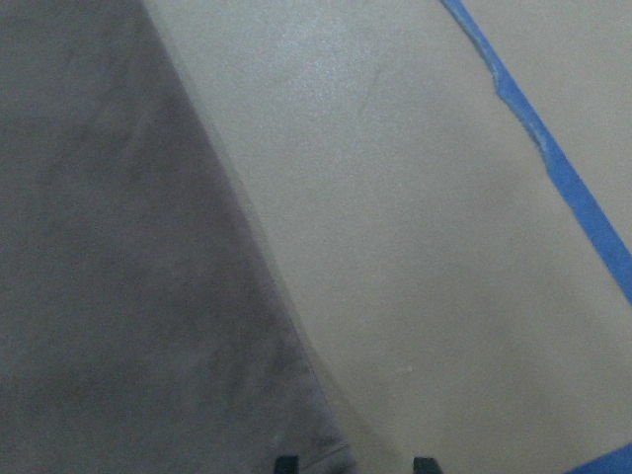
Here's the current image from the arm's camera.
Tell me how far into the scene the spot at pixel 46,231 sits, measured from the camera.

Estimated at 0.204 m.

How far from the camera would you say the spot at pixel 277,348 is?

I'd say 0.176 m.

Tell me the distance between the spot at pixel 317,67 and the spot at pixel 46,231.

Looks like 0.142 m.

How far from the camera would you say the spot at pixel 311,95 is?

0.204 m from the camera.

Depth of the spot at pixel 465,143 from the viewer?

It's roughly 0.188 m from the lens.

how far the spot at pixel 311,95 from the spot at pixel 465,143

They're about 0.070 m apart.

